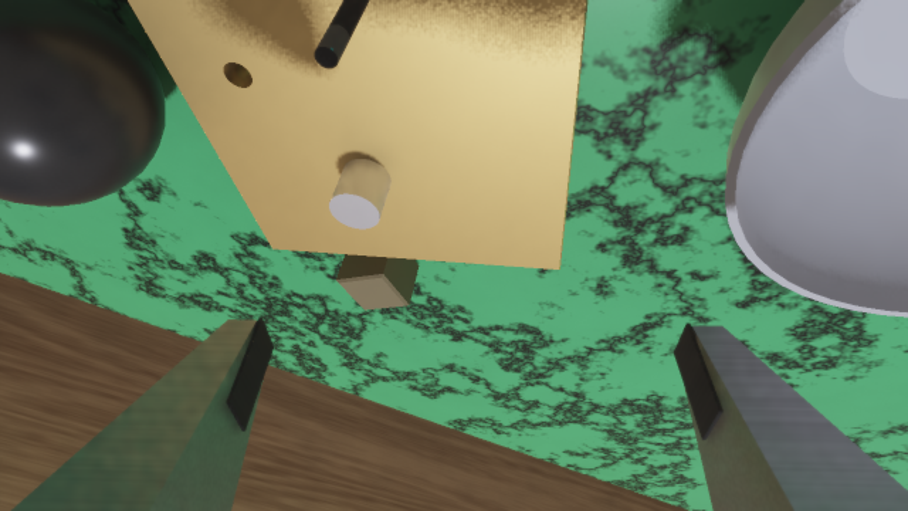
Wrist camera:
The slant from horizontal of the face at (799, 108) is 48 deg.
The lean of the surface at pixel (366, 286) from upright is 88 deg.
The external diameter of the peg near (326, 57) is 0.005 m.
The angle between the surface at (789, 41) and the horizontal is 78 deg.
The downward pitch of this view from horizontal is 36 deg.
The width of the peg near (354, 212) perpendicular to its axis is 0.017 m.
